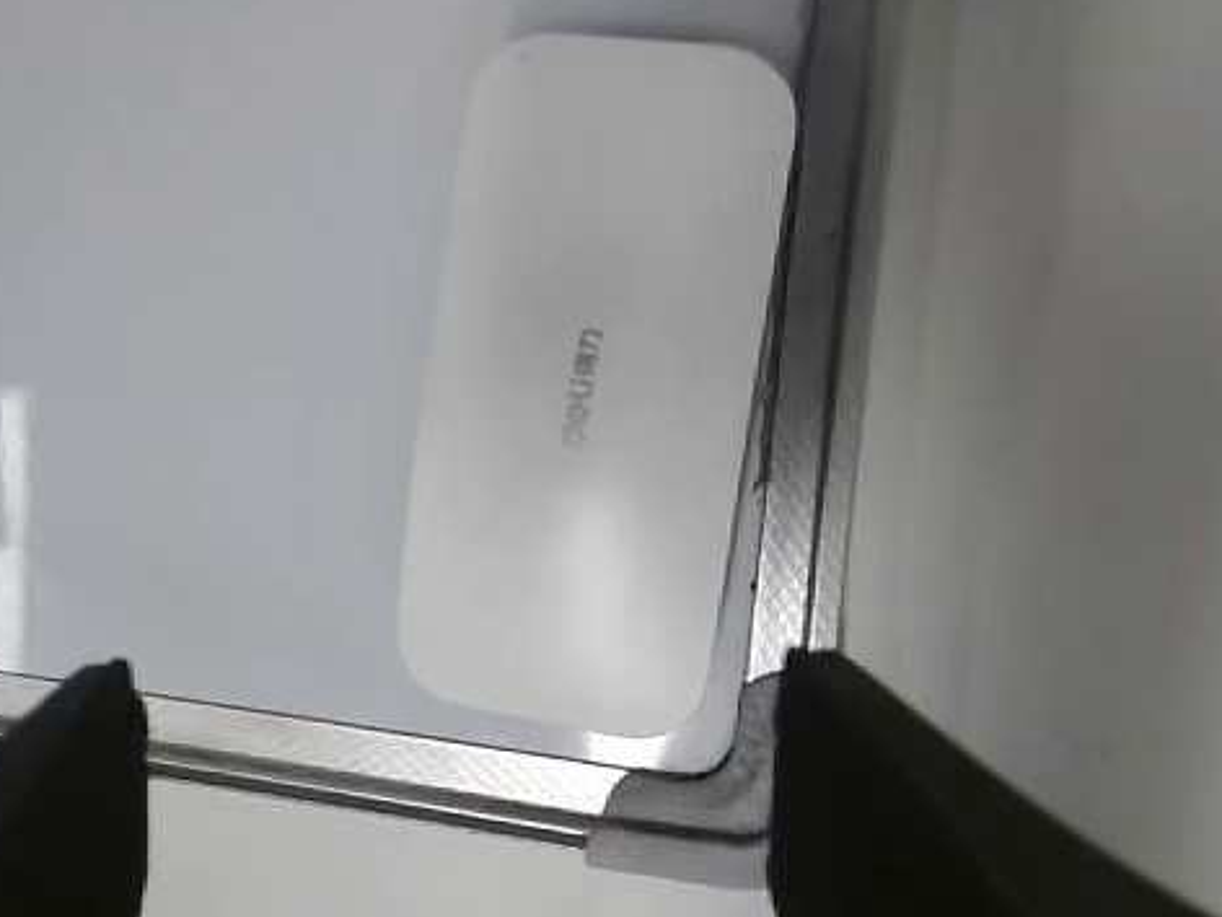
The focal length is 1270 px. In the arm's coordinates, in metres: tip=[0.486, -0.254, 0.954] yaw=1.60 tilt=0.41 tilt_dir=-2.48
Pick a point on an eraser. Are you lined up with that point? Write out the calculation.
Eraser: at (594, 402)
Spot straight below the gripper: (604, 543)
Gap right in the image ≈ -0.002 m
Gap up in the image ≈ 0.027 m
Image right, in the arm's axes = (cos(yaw), sin(yaw)) = (cos(1.60), sin(1.60)) = (-0.029, 1.000)
Image up, in the arm's axes = (-sin(yaw), cos(yaw)) = (-1.000, -0.029)
Move = gap right · image right + gap up · image up = -0.002 · (-0.029, 1.000) + 0.027 · (-1.000, -0.029) = (-0.027, -0.003) m
Target = tip + move = (0.486, -0.254) + (-0.027, -0.003) = (0.459, -0.257) m
Length of the move = √((-0.027)² + (-0.003)²) = 0.027 m
Lined up (within 0.02 m)? 0.027 ≥ 0.02, so no
